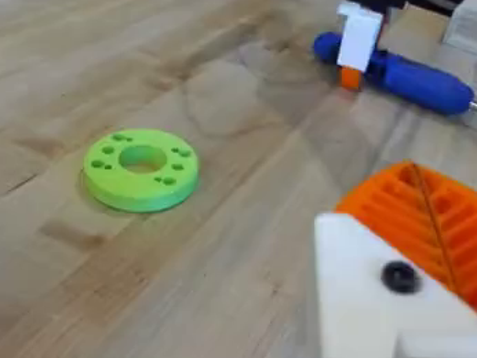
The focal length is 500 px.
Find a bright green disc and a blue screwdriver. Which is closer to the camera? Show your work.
Bright green disc: pixel (141, 161), depth ≈ 43.1 cm
Blue screwdriver: pixel (419, 83), depth ≈ 59.2 cm
Compare the depths: 43.1 < 59.2
Answer: bright green disc
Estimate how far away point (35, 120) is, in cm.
46.0
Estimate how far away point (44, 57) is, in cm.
55.2
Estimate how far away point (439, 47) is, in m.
0.789
